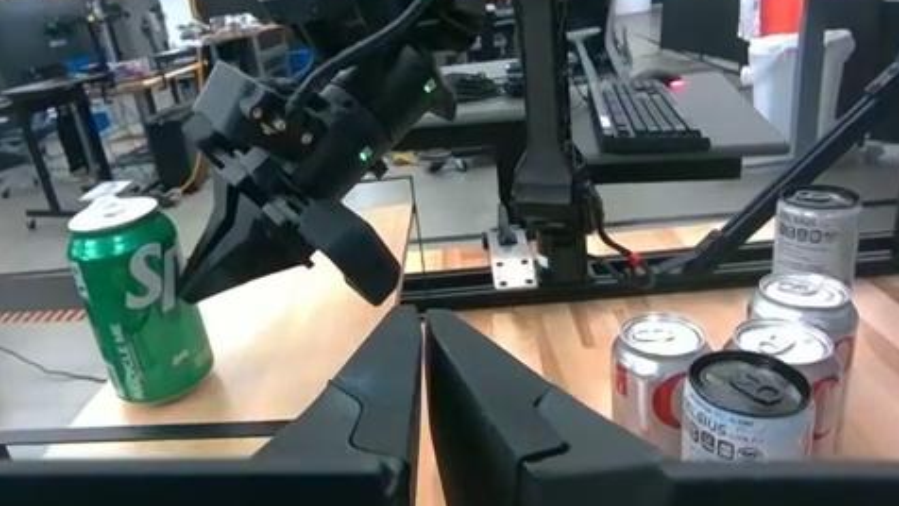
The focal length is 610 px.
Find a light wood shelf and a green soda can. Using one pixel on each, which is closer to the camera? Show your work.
Light wood shelf: pixel (305, 325), depth ≈ 45.6 cm
Green soda can: pixel (140, 301), depth ≈ 36.3 cm
Depths: 36.3 < 45.6
Answer: green soda can
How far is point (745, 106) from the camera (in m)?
1.103
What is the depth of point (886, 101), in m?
0.588
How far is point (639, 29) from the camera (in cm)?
531.2
